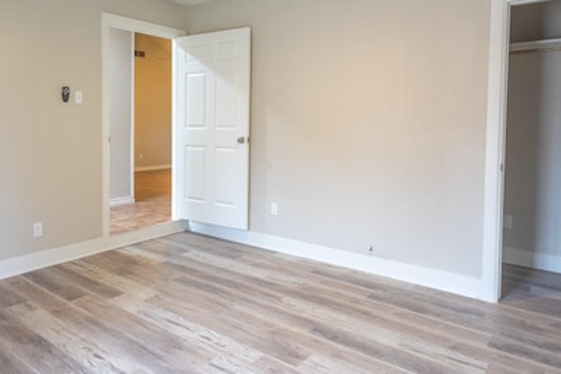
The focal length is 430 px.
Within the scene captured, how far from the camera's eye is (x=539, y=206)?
4.11 m

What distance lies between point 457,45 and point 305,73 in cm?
125

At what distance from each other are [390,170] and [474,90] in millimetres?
833

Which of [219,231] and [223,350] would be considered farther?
[219,231]

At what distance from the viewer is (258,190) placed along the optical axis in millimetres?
4361

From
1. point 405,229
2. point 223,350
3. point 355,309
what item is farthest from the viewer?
point 405,229

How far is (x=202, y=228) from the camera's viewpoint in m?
4.84

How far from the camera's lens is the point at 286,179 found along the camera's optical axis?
4.16 m

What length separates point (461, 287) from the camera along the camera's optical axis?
135 inches

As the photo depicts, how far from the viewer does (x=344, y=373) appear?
91.1 inches

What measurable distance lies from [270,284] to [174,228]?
1794 millimetres

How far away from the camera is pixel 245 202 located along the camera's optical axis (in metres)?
4.35

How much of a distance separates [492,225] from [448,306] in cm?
63

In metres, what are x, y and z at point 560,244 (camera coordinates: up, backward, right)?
(-0.44, -4.05, 2.27)

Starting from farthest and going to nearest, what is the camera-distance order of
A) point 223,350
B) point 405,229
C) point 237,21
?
point 237,21 > point 405,229 > point 223,350

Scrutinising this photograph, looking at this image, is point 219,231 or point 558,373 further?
point 219,231

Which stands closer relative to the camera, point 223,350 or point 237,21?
point 223,350

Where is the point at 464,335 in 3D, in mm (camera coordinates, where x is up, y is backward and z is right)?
(-843, -2807, 1037)

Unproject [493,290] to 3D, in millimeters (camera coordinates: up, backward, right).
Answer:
(-686, -3307, 1421)

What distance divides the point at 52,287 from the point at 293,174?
2.25 m

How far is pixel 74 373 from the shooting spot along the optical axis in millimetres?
2106

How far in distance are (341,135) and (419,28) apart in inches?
40.4

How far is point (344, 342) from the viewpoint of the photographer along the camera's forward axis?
103 inches
